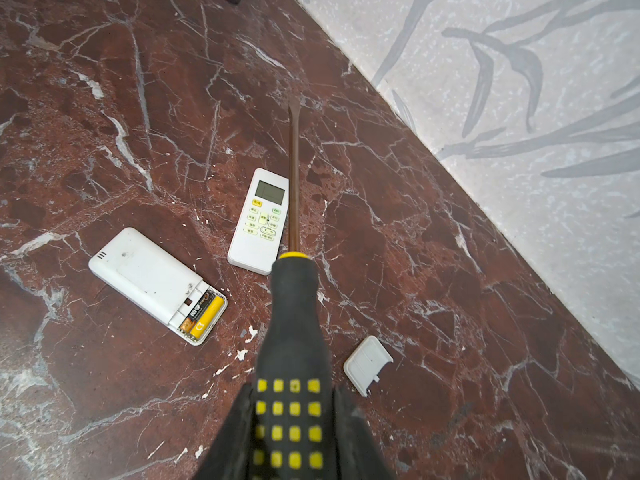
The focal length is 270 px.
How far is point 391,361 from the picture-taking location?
33.8cm

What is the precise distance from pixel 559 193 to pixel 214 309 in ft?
1.833

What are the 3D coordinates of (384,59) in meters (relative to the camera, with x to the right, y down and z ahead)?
(0.128, -0.347, 0.577)

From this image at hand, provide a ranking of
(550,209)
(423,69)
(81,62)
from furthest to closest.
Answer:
(423,69), (550,209), (81,62)

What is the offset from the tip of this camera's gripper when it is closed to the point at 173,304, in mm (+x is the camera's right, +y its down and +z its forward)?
(-132, 7, 155)

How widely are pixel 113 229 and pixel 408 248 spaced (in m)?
0.387

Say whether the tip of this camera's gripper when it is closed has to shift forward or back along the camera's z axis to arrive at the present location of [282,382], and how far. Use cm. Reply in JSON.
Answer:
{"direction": "back", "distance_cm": 2.3}

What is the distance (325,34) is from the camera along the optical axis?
0.594m

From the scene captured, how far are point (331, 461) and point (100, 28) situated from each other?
560 mm

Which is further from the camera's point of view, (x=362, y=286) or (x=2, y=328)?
(x=362, y=286)

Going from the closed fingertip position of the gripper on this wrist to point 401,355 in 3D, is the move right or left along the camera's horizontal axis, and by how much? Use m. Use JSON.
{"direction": "right", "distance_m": 0.110}

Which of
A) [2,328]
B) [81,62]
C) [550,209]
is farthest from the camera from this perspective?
[550,209]

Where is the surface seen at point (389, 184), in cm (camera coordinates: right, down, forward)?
(11.2, -8.6, 46.9)

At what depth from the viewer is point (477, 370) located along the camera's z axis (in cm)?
38.4

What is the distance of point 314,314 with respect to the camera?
86mm

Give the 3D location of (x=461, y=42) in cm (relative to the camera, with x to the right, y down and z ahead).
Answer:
(23.4, -31.2, 48.8)

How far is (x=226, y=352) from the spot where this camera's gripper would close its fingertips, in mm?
201

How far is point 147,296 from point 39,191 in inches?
6.42

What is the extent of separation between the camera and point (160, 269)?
0.255 metres

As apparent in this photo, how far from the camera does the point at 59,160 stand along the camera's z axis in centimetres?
27.2

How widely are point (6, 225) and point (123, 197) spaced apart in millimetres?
103

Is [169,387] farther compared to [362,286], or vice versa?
[362,286]

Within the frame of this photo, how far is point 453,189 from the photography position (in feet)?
1.749

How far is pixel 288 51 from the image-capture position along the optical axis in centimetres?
51.8

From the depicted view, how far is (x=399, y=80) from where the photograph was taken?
57.6cm

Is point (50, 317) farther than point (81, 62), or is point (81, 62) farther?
point (81, 62)

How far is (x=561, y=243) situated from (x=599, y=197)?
0.085 m
